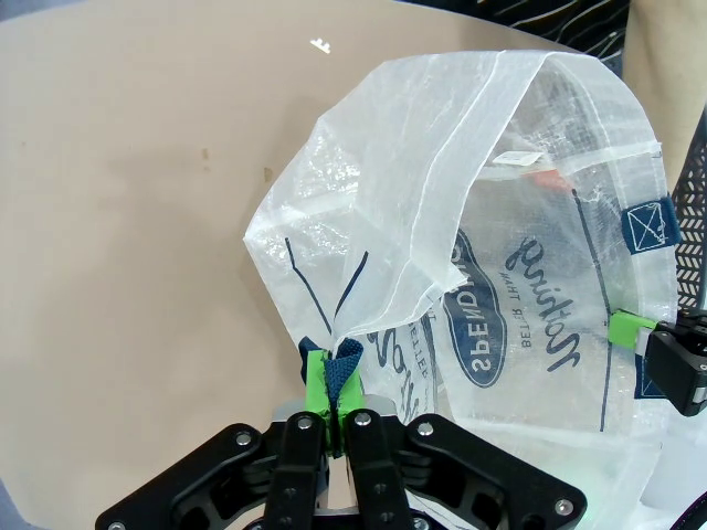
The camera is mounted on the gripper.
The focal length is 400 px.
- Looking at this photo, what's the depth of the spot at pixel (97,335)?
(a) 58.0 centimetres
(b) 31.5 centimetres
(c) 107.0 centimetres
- b
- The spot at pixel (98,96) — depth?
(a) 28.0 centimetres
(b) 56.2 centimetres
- a
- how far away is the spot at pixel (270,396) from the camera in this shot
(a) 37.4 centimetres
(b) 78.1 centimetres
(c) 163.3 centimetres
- a
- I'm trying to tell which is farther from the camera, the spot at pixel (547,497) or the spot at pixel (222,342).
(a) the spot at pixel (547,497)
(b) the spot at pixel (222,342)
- b
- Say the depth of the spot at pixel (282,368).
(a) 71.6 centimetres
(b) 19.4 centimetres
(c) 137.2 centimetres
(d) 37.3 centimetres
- d
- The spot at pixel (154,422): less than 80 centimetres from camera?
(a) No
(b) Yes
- b
